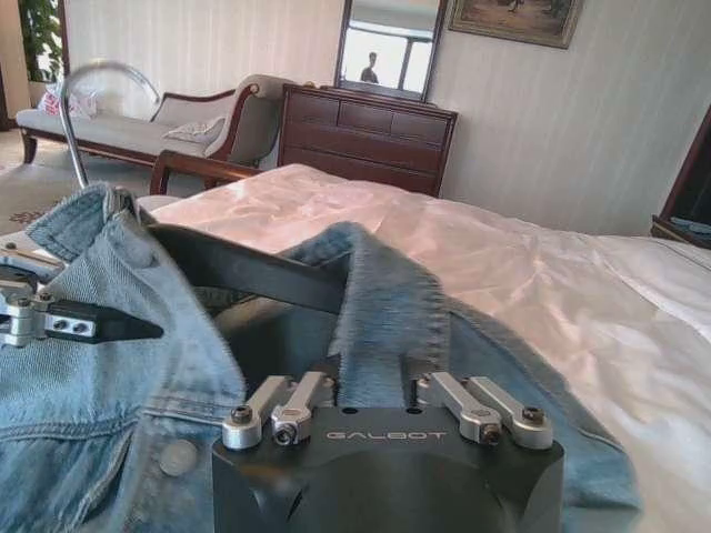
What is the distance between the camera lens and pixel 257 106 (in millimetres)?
2903

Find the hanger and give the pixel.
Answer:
(239, 273)

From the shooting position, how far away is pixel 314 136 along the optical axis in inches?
117.12

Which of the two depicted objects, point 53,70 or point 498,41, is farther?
point 53,70

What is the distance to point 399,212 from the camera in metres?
1.171

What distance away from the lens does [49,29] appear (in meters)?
4.090

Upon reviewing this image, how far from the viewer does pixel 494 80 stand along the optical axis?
3.004 meters

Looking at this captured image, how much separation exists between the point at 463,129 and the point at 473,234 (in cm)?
229.7

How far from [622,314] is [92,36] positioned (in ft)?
14.359

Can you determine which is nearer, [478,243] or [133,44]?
[478,243]

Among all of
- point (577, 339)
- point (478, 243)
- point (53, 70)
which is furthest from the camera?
point (53, 70)

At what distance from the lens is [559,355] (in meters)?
0.613

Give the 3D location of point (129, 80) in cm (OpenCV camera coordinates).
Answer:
(-186.9, -159.9, 366.5)

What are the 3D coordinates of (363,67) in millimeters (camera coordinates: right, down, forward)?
(100, -1471, 3162)

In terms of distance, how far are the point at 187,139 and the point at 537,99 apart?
241.4 centimetres

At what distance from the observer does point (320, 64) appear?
3.259 m

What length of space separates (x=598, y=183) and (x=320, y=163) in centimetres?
195.9

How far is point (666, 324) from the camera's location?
735mm
